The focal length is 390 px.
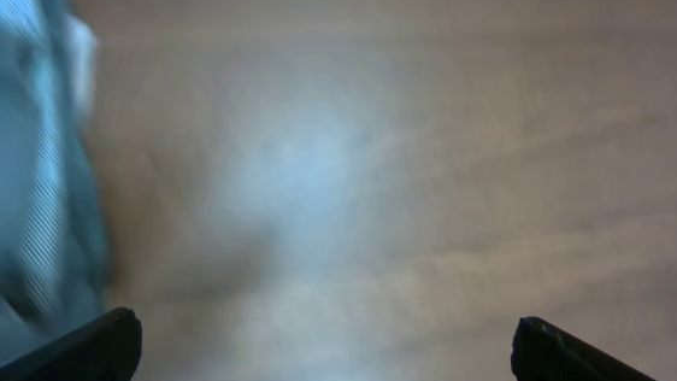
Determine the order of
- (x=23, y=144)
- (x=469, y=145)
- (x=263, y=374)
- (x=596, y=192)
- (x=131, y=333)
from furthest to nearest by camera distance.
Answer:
(x=596, y=192)
(x=469, y=145)
(x=263, y=374)
(x=23, y=144)
(x=131, y=333)

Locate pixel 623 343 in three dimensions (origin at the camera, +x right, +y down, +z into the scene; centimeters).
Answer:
(31.0, 16.6, 42.8)

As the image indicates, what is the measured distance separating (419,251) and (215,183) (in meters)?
0.192

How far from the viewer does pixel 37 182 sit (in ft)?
0.723

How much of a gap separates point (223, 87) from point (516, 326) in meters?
0.357

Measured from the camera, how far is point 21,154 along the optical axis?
21.4cm

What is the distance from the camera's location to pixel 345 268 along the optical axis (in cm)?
34.4

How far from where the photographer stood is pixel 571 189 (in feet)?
1.359

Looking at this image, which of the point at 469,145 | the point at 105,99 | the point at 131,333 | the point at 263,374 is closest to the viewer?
the point at 131,333

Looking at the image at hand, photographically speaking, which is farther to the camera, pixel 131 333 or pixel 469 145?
pixel 469 145

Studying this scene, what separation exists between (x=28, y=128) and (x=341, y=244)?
23.4cm

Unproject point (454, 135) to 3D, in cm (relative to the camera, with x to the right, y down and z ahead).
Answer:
(11.1, -5.2, 37.8)

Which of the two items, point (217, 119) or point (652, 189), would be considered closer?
point (217, 119)

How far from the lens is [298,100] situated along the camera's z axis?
337 mm

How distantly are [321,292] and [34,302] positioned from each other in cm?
20.1

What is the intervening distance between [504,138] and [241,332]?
1.004 ft

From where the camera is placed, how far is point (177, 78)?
310 millimetres

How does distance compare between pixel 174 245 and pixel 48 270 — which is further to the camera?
pixel 174 245

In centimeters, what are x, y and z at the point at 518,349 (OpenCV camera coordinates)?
(4.4, 3.9, 9.5)

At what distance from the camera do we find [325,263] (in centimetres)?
33.9

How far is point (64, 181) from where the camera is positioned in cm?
23.6

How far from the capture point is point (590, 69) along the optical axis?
0.425 m
